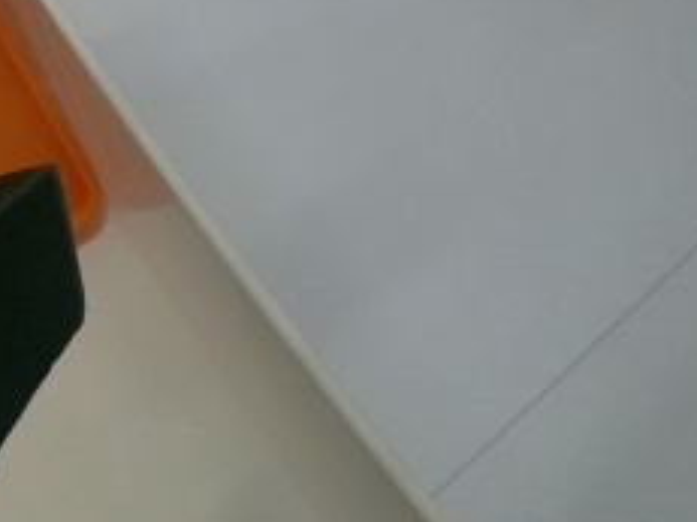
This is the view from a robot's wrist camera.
Depth estimate for the surface at (37, 309), please. Give it in centimeters. Answer in JSON.

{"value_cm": 8.1}

Can you tell how far the surface at (236, 152) is from the camera? Give it in centimeters. Answer in JSON.

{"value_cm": 24.9}

Tell me the distance from the viewpoint to the surface at (668, 339). Give it in centimeters. Answer in JSON.

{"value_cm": 23.7}

Is it the surface at (538, 101) or the surface at (264, 203) that's closer to the camera? Answer in JSON.

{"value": "surface at (264, 203)"}

Roughly how far is the surface at (37, 309) from the surface at (538, 101) in the actual scene? Give it in centimeters. Answer in JSON.

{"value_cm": 24.4}

Guess how far the surface at (206, 149) is from the lens. Give it in centimeters. Answer in JSON.

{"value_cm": 24.8}

